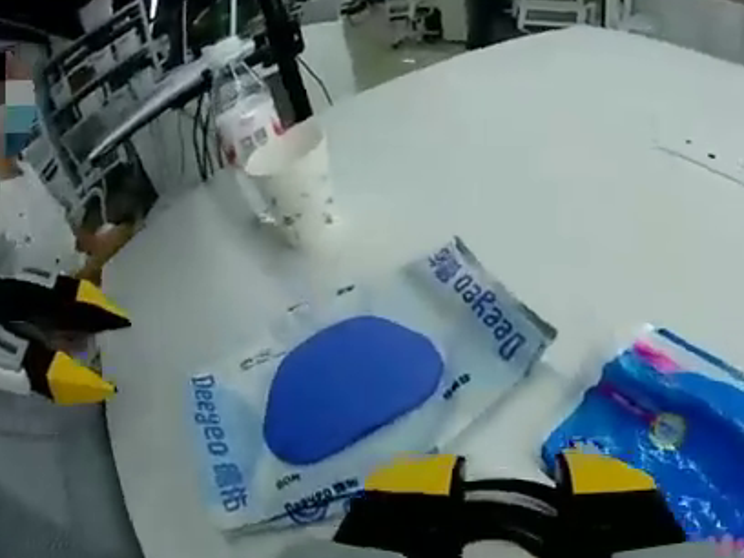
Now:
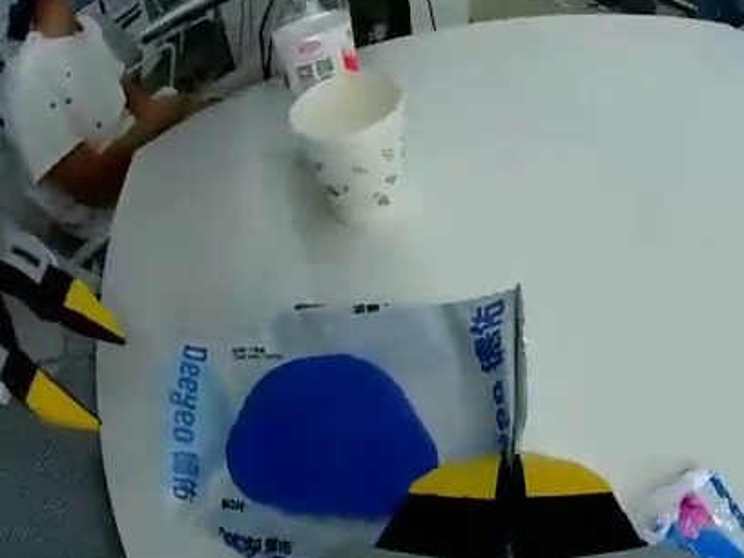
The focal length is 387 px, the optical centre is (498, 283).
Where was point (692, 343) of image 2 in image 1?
[601, 242]
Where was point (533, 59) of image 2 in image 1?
[419, 101]
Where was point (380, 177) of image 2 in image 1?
[322, 199]
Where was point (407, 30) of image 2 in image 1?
[309, 112]
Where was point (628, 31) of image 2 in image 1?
[494, 57]
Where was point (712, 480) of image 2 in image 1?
[661, 333]
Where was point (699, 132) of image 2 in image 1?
[568, 109]
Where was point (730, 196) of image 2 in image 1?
[605, 143]
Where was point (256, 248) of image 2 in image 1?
[236, 289]
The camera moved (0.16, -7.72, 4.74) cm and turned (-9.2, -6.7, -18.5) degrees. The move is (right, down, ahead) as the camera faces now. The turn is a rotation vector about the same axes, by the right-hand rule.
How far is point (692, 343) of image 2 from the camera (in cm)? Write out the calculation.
Same point in image 1: (601, 242)
Lens distortion: too large to triangulate
Depth by eye ~ 20.9 cm
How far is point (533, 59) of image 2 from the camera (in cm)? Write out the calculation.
Same point in image 1: (419, 101)
Lens distortion: too large to triangulate
Depth by eye ~ 39.4 cm
